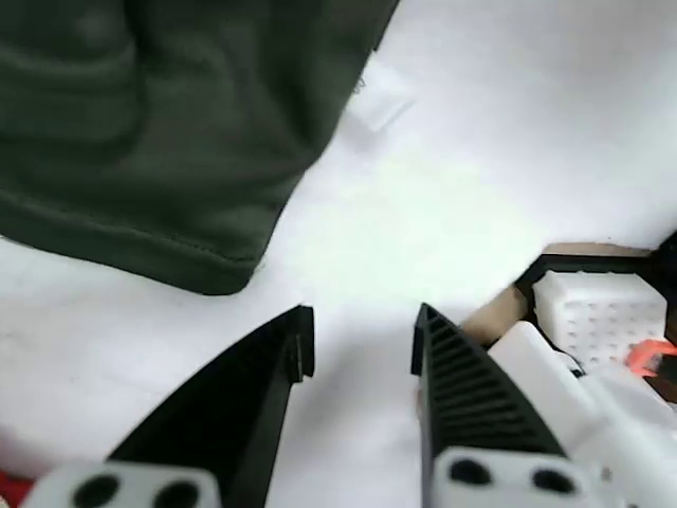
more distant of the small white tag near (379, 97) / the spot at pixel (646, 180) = the spot at pixel (646, 180)
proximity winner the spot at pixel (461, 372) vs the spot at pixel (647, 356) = the spot at pixel (461, 372)
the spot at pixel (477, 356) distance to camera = 4.2 inches
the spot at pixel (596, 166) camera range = 7.0 inches
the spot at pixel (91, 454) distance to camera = 8.0 inches
